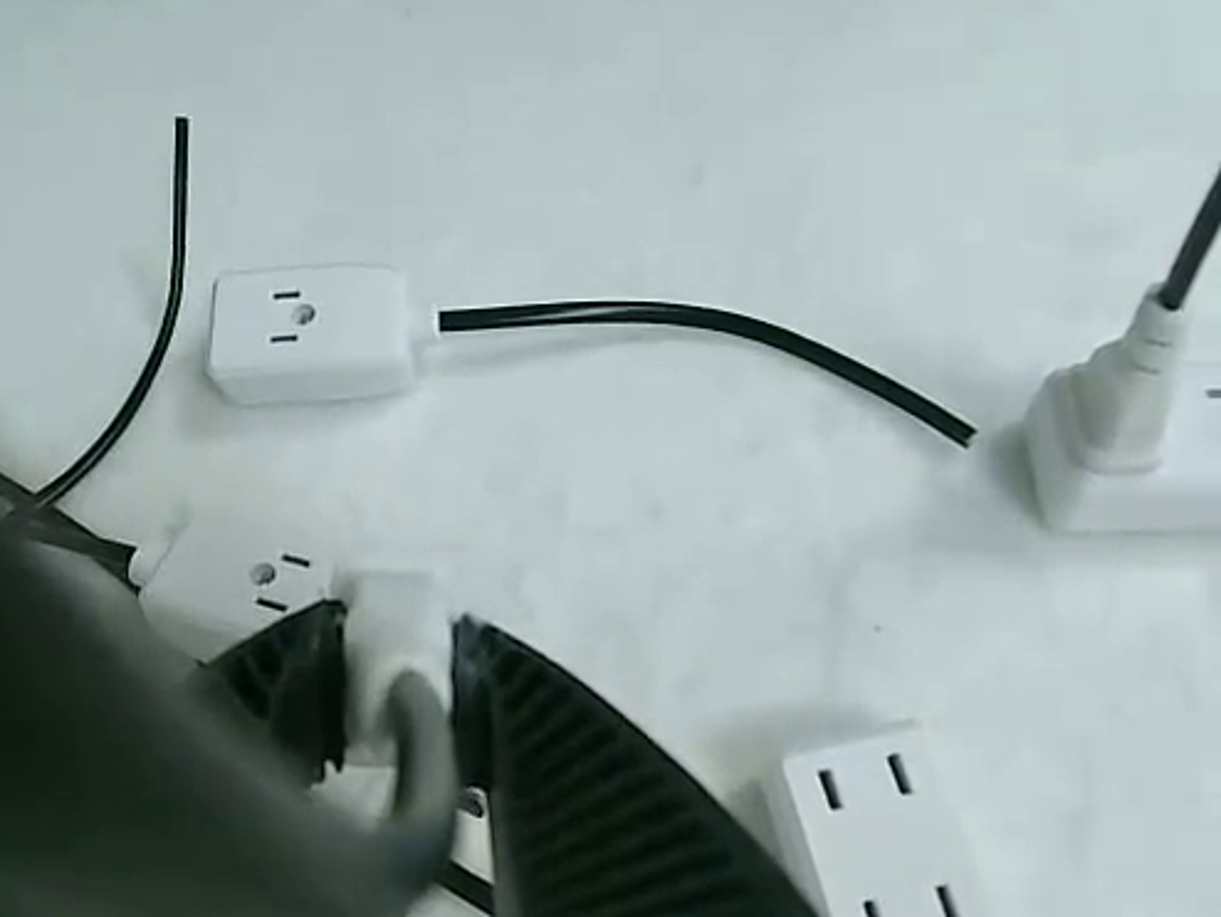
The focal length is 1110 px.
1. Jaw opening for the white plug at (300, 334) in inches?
~1.3 inches.
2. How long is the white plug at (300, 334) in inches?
~2.2 inches.
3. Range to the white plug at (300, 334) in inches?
~10.7 inches.
